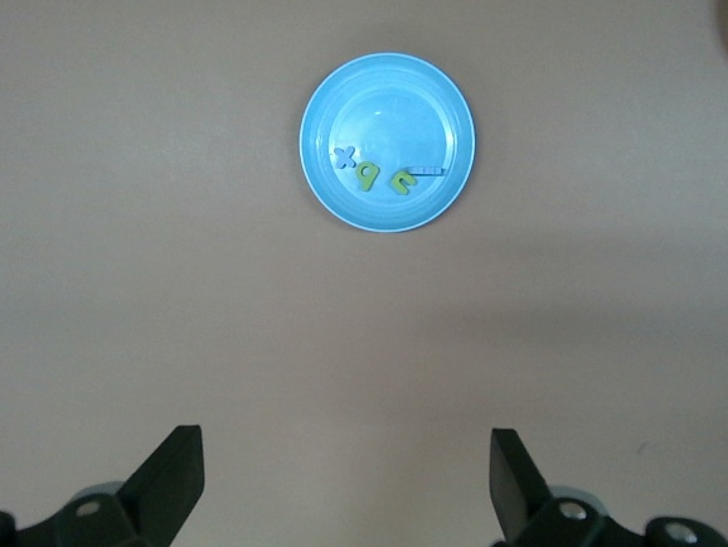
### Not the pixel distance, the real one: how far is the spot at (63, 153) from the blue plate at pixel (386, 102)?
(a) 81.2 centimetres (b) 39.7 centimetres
b

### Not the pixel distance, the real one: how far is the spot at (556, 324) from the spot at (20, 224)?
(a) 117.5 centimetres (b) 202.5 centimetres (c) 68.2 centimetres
c

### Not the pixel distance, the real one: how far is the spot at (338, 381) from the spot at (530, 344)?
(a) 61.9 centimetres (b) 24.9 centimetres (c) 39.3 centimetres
b

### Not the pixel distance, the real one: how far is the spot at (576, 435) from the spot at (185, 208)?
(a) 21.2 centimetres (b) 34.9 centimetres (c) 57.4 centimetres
c

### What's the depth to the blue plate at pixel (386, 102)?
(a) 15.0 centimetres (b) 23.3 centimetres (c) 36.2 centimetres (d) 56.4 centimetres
d

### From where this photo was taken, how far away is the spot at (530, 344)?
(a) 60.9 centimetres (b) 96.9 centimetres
a

